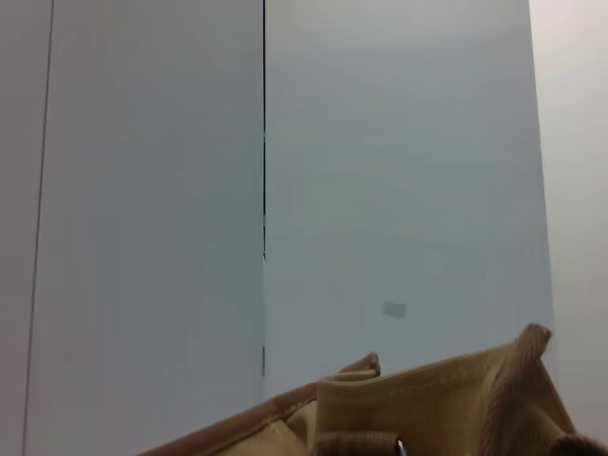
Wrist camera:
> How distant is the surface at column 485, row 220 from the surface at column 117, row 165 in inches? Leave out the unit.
18.7
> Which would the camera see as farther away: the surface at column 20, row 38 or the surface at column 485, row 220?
surface at column 485, row 220
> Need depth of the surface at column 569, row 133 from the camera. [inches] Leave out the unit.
31.2
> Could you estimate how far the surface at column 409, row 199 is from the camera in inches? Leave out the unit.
31.9
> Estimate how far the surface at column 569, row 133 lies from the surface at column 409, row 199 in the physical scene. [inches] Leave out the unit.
9.0
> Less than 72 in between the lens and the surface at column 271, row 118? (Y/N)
Y
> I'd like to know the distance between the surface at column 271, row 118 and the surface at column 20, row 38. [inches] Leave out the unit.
16.6
